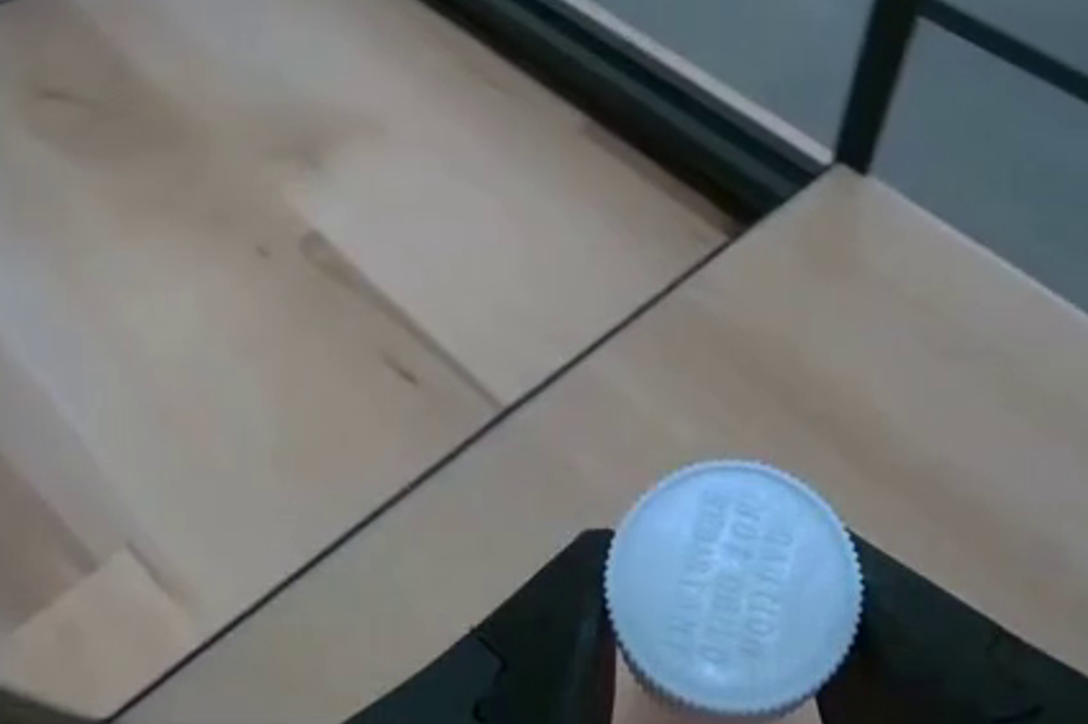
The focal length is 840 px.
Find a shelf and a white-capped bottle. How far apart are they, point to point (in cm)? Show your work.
Shelf: pixel (1027, 445), depth ≈ 16.7 cm
White-capped bottle: pixel (732, 586), depth ≈ 8.4 cm
Gap in the image plane ≈ 7.1 cm
Depth gap = 16.7 - 8.4 = 8.3 cm
Total distance = √(gap in the image plane² + depth gap²) = √(7.1² + 8.3²) = 10.9 cm
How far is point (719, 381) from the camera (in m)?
0.175
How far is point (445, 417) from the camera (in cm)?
22.4
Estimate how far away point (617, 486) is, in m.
0.163
